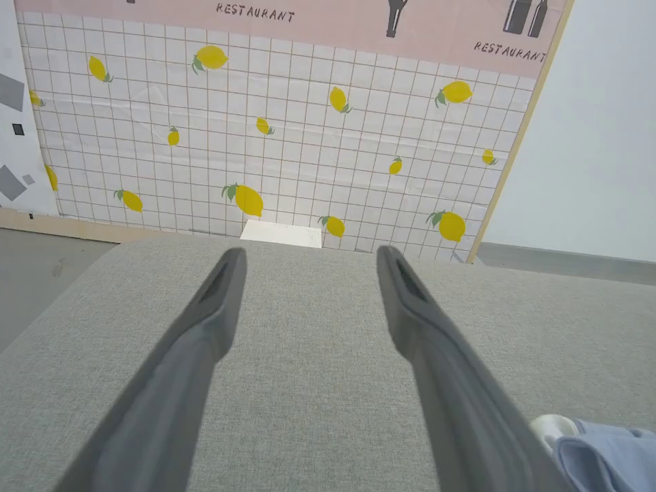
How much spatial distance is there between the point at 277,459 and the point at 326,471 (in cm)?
3.0

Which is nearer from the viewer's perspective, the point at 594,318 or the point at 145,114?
the point at 594,318

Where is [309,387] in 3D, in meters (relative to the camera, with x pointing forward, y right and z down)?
(0.248, -0.014, 0.103)

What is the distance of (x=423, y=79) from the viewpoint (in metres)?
0.740

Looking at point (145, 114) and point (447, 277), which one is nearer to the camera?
point (447, 277)

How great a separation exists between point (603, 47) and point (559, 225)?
1.671ft

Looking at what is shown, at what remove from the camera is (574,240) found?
1.148 m

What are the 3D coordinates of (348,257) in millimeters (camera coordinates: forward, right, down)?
(424, 25, 13)

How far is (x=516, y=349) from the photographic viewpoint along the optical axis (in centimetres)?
31.8

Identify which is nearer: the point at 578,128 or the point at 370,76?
the point at 370,76

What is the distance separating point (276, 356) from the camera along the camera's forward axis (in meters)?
0.267

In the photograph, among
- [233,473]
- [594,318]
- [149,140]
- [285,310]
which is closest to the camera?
[233,473]

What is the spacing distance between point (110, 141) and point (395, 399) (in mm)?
868

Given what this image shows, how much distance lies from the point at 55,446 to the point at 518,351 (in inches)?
14.23

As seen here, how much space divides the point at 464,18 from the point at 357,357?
2.421 ft

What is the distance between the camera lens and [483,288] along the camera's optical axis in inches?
16.09

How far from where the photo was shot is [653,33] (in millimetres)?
857

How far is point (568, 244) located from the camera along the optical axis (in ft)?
3.789

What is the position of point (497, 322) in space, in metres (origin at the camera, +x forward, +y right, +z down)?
(0.351, 0.168, 0.076)

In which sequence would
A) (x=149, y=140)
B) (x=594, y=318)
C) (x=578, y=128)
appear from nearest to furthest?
(x=594, y=318) → (x=149, y=140) → (x=578, y=128)

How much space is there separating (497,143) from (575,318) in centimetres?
55.6

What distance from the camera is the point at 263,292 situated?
1.095 feet

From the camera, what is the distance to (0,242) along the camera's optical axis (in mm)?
837
